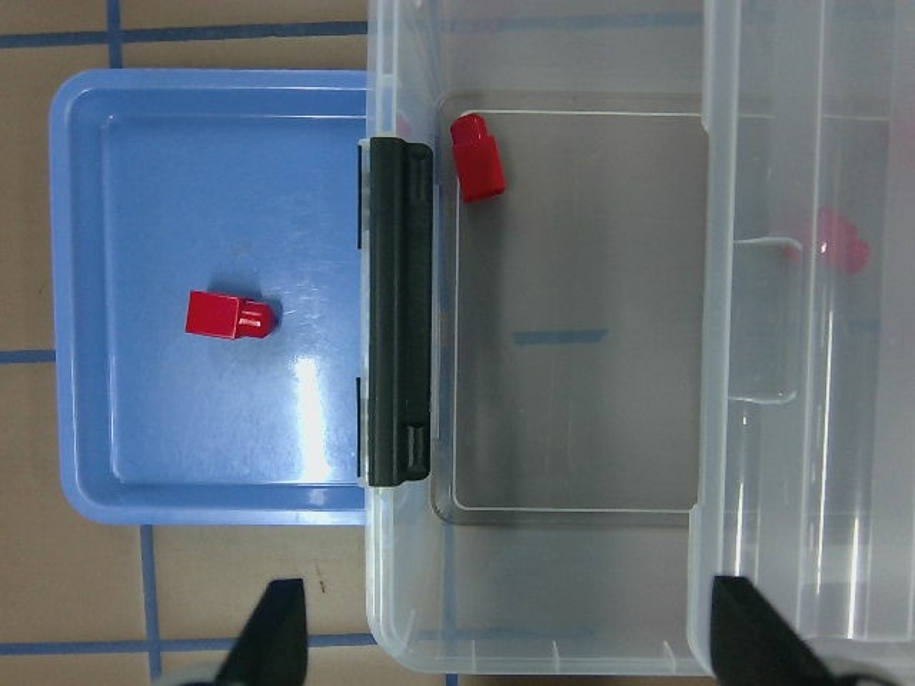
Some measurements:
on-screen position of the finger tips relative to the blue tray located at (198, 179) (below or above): below
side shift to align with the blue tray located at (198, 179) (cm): left 21
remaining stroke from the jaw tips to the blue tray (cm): 36
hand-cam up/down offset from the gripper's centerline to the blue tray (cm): up 15
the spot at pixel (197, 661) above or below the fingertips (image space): below
